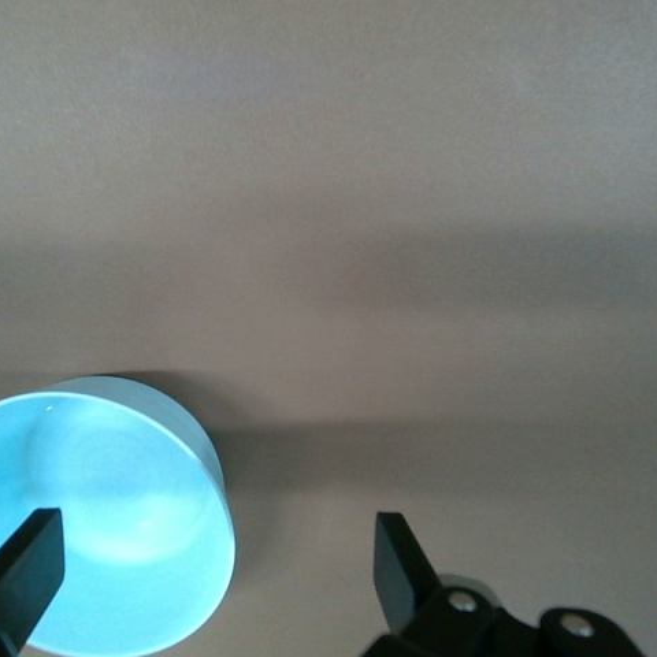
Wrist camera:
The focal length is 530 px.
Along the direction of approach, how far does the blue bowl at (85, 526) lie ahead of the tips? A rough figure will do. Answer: 8 cm
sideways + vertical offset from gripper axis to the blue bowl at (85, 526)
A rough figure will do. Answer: left by 7 cm / down by 4 cm
